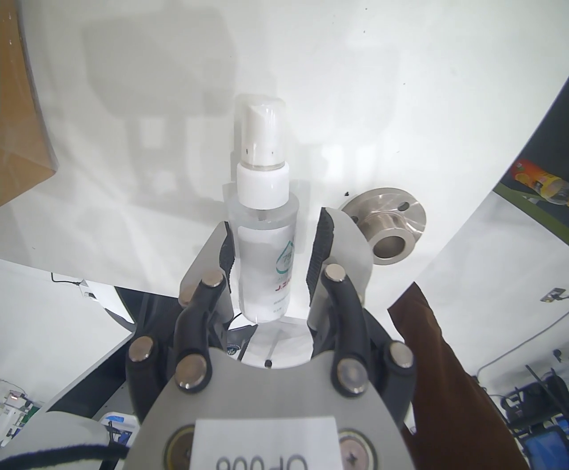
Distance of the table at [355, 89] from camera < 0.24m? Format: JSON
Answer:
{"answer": true}
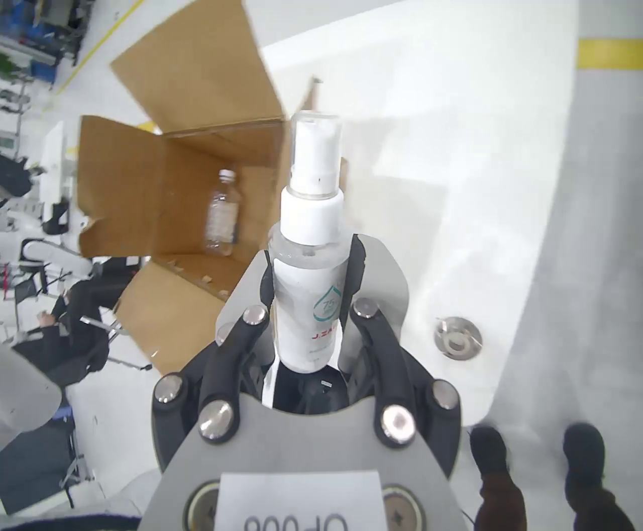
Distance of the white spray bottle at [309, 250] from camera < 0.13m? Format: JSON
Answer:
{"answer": true}
